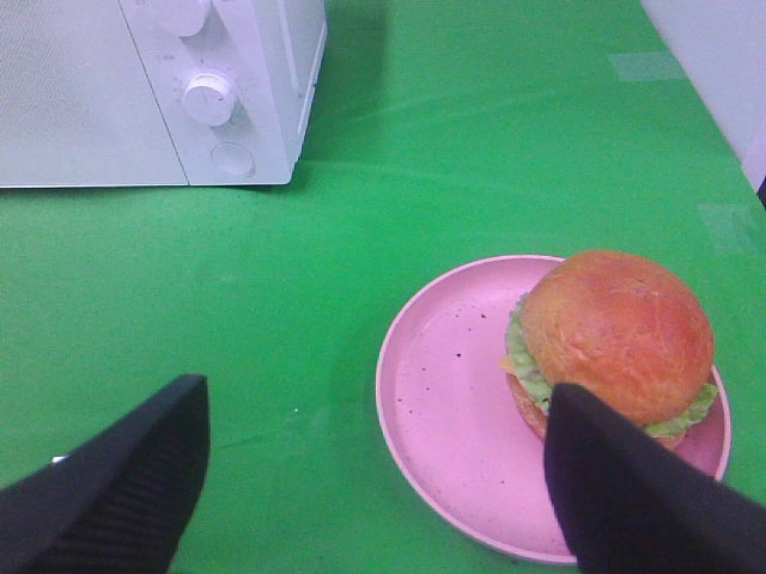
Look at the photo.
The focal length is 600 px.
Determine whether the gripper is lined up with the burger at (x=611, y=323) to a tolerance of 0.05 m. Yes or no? no
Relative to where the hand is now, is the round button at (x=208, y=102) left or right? Easy: left.
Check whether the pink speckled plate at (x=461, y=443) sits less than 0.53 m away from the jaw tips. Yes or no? yes
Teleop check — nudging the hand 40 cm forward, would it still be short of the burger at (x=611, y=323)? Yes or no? no
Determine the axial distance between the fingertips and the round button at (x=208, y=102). 38 cm more.
